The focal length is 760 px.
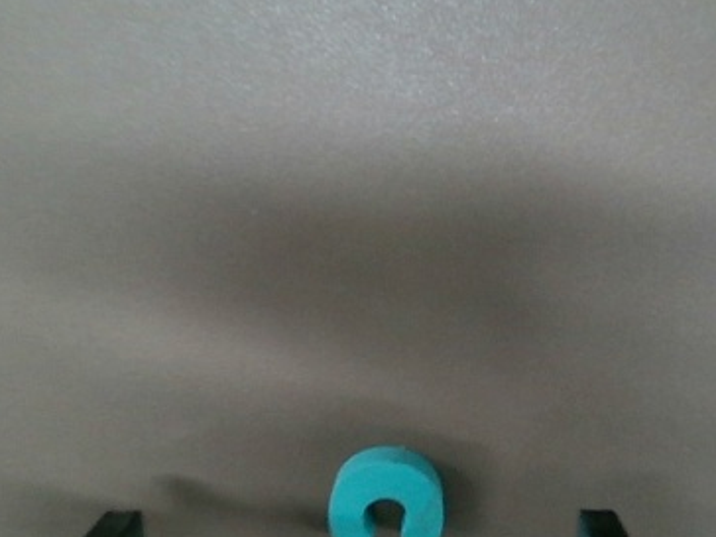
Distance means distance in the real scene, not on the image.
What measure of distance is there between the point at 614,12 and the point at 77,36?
0.356ft

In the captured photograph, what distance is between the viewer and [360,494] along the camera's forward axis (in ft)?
0.537

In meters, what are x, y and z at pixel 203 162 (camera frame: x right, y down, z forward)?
(-0.032, -0.022, 0.159)

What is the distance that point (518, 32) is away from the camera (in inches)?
5.91

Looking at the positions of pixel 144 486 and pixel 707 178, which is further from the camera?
pixel 144 486

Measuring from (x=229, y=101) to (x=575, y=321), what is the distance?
8.6 cm

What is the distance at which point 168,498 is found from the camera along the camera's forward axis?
0.573ft

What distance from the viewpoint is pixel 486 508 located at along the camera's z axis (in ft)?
0.560

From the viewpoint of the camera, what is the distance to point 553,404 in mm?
165

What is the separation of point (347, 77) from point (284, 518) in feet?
0.321

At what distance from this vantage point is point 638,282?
15.9 centimetres

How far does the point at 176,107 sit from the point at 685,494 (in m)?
0.139

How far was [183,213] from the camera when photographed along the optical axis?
6.36 inches

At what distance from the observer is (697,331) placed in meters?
0.160

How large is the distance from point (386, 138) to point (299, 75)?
0.85 inches

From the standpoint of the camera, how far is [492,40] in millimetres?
151

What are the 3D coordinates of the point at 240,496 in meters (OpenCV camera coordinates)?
(-0.026, 0.051, 0.173)

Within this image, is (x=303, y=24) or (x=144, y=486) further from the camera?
(x=144, y=486)

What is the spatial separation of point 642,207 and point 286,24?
3.24 inches

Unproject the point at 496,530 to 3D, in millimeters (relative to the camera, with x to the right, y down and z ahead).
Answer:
(31, 59, 172)
